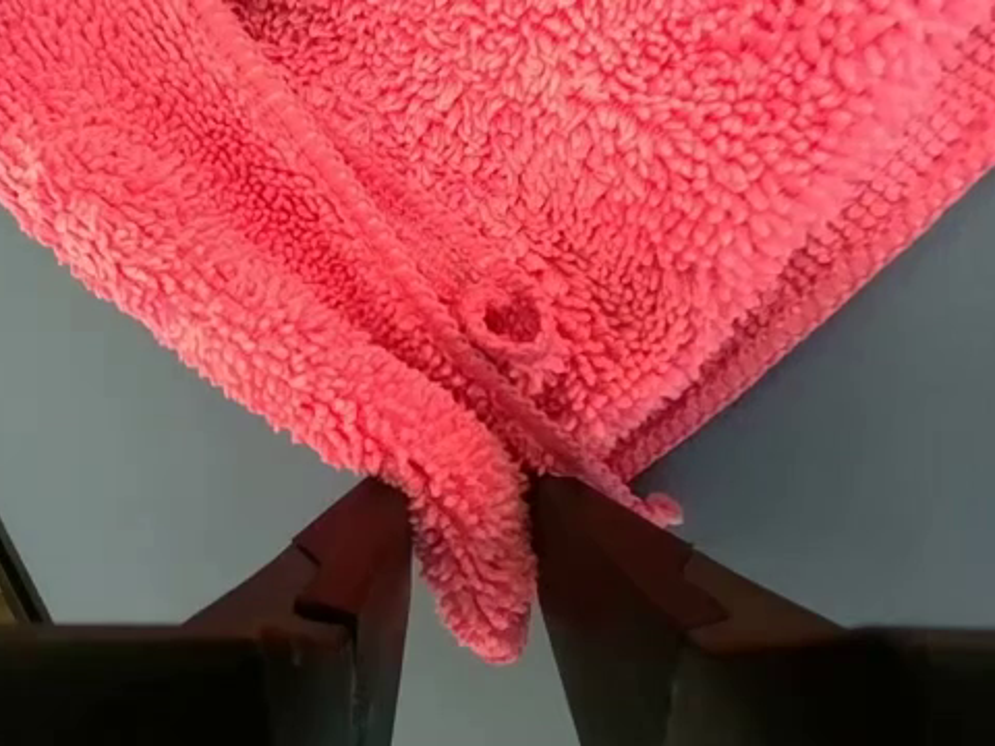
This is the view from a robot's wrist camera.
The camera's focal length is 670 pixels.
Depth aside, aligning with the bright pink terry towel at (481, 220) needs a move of 0.1cm to the right and 4.2cm up.
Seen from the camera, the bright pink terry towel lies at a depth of 9.9cm.
